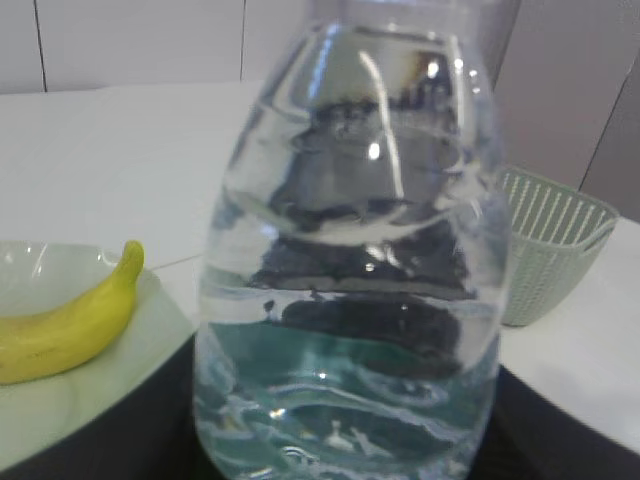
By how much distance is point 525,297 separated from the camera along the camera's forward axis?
15.71 inches

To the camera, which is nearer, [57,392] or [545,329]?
[57,392]

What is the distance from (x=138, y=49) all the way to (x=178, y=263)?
634 millimetres

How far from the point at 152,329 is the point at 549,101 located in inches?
70.10

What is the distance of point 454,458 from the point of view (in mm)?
97

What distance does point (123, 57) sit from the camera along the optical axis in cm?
91.2

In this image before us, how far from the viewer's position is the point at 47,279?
1.140ft

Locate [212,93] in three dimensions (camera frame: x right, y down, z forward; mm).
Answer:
(-211, -254, 967)

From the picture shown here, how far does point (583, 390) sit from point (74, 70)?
0.889 m

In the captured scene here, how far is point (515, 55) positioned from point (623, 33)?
1.108ft

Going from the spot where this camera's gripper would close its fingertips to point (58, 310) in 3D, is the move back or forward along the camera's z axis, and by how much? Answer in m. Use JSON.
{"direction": "forward", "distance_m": 0.194}

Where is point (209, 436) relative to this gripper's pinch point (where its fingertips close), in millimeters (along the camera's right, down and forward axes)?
(-24, 10, -24)

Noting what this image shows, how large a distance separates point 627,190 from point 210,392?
1.900 m

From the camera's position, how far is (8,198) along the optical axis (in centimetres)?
50.7

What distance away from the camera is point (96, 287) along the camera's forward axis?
317 millimetres

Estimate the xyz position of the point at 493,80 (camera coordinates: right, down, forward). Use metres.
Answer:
(0.648, -0.535, 1.854)

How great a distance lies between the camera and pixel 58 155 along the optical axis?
0.616 m

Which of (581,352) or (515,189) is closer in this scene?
(581,352)

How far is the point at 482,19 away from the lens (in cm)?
164.6

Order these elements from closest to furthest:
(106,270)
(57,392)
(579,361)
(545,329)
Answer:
(57,392) → (106,270) → (579,361) → (545,329)

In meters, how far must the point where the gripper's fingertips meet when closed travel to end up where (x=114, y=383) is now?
0.240

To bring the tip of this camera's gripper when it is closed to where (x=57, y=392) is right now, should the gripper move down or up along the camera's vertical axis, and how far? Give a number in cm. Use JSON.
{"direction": "down", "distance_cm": 7.2}

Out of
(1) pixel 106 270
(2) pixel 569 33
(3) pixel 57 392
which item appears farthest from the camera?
(2) pixel 569 33

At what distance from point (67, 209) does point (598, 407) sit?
1.639 ft

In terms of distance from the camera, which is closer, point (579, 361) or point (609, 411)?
point (609, 411)

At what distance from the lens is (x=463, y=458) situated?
0.301ft

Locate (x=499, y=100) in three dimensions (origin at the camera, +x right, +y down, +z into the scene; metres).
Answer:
(0.675, -0.463, 1.866)
